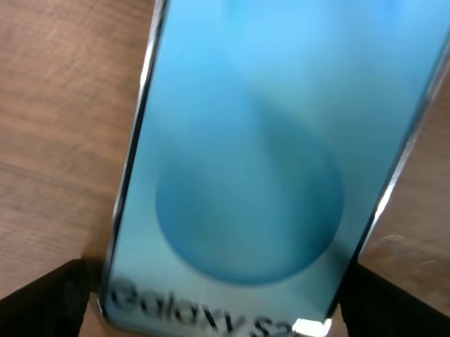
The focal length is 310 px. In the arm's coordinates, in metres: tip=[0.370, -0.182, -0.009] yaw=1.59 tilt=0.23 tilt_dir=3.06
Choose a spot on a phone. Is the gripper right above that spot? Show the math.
Phone: at (275, 159)
Where the gripper would land: (216, 276)
Offset right in the image: about 0.015 m
Offset up in the image: about 0.040 m
Image right, in the arm's axes = (cos(yaw), sin(yaw)) = (cos(1.59), sin(1.59)) = (-0.019, 1.000)
Image up, in the arm's axes = (-sin(yaw), cos(yaw)) = (-1.000, -0.019)
Move = offset right * image right + offset up * image up = 0.015 * (-0.019, 1.000) + 0.040 * (-1.000, -0.019) = (-0.040, 0.014) m
Goal = tip + move = (0.370, -0.182) + (-0.040, 0.014) = (0.330, -0.168) m
Length of the move = sqrt((-0.040)^2 + 0.014^2) = 0.042 m
Lined up (within 0.02 m)? 0.042 >= 0.02, so no
